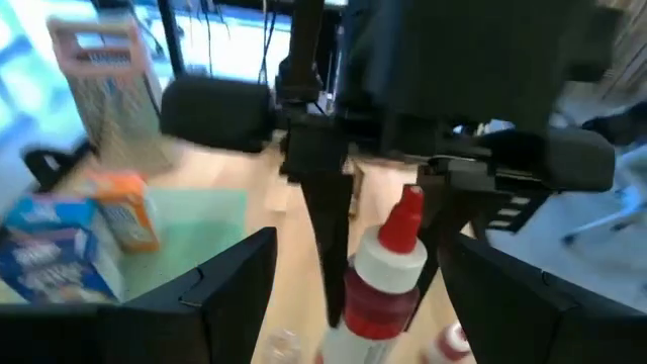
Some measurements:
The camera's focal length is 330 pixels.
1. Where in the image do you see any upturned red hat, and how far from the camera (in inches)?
Not found.
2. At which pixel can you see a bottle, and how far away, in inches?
[379, 273], 4.9 inches
